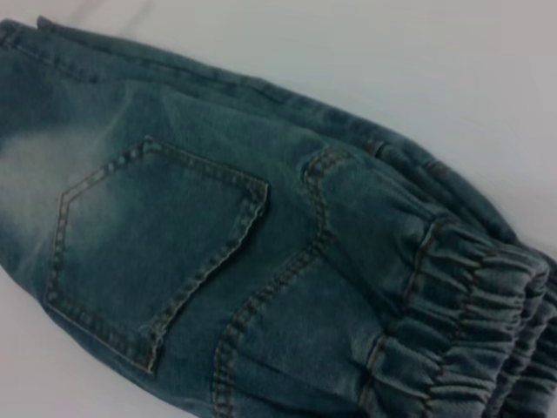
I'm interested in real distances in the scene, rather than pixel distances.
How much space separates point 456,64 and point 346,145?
0.080 metres

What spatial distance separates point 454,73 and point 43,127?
31.6 centimetres

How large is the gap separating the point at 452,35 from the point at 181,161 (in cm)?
18.6

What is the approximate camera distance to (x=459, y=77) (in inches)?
12.07

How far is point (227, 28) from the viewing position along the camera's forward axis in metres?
0.405

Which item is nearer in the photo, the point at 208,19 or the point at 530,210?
the point at 530,210

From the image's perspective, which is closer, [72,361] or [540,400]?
[540,400]

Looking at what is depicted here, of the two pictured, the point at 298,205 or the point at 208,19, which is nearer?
the point at 298,205

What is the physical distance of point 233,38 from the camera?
0.398 meters

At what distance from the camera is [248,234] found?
0.988ft

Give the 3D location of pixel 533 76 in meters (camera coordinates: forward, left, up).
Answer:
(0.289, -0.135, 0.073)

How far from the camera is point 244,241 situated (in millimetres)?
300

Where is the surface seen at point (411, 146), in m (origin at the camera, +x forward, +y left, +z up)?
(0.296, -0.071, 0.036)

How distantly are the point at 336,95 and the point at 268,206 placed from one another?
9.0 cm

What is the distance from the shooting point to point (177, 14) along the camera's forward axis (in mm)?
436

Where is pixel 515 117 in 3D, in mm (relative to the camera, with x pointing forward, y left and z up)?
(283, -123, 50)

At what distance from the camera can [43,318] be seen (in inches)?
14.09

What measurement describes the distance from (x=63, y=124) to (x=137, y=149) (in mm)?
91

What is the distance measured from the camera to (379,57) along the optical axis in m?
0.335

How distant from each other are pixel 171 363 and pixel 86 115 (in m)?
0.219

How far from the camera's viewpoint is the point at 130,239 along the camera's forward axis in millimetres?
334
